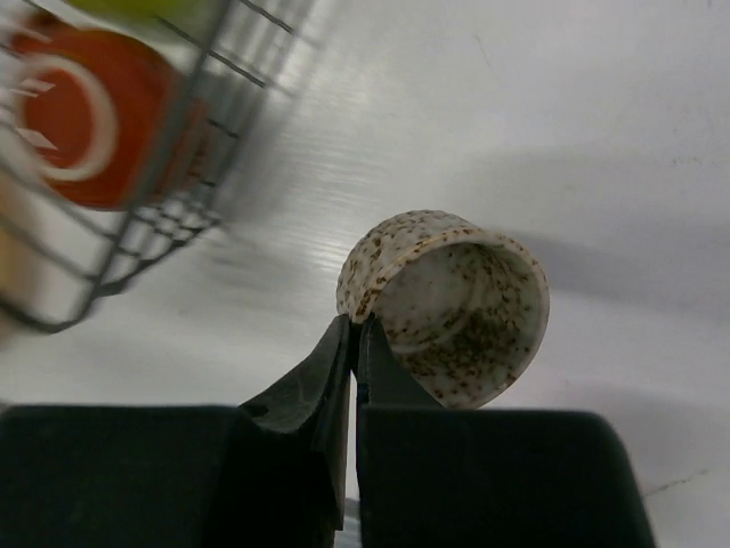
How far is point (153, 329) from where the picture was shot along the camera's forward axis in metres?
0.291

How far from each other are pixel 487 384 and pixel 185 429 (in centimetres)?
15.3

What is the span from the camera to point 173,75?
0.642 feet

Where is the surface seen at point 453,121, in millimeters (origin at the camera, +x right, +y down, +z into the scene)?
(41, -77, 228)

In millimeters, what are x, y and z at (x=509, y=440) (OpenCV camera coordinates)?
(10, 12, 32)

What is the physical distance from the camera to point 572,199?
0.750ft

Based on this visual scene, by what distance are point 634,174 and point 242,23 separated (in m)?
0.215

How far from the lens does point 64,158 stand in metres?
0.177

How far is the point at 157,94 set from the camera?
0.184 m

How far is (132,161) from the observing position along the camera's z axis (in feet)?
0.613

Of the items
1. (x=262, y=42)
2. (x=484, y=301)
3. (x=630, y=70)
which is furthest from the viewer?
(x=262, y=42)

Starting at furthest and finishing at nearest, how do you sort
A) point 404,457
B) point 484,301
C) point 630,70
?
point 630,70 → point 484,301 → point 404,457

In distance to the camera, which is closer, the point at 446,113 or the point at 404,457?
the point at 404,457

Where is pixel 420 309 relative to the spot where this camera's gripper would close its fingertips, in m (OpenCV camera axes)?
(0.024, -0.003, 0.034)

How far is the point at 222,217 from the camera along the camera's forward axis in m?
0.262

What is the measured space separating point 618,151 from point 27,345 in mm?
393

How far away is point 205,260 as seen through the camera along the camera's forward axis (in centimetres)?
27.2

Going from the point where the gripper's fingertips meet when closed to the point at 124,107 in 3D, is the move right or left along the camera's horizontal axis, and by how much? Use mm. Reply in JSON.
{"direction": "left", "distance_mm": 94}

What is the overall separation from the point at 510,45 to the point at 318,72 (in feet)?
0.317

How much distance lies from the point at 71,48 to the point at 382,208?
151 millimetres

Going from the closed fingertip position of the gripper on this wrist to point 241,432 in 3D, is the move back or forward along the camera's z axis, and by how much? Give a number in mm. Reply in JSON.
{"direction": "back", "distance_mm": 114}

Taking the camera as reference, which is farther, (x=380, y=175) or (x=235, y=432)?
(x=380, y=175)

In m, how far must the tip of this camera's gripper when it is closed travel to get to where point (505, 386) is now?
0.064

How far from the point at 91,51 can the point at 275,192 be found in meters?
0.106

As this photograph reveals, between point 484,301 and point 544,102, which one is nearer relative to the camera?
point 484,301

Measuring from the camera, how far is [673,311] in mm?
234

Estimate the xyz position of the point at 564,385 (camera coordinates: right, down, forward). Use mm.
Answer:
(108, 65, 254)
